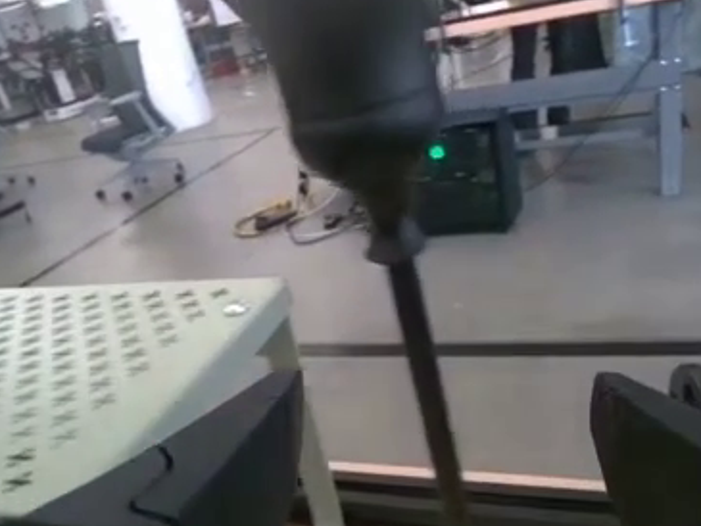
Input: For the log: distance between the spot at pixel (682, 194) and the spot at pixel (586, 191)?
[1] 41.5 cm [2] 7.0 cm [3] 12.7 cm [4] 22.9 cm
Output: [1]
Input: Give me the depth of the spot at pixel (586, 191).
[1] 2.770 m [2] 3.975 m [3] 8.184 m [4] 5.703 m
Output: [1]
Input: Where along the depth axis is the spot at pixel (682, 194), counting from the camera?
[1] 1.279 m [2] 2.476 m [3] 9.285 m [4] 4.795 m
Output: [2]
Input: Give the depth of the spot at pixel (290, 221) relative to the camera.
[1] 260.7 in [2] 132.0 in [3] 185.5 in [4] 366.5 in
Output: [2]
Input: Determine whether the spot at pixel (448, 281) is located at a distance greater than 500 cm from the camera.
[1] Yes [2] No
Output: [2]
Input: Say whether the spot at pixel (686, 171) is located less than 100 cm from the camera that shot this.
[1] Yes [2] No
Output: [2]
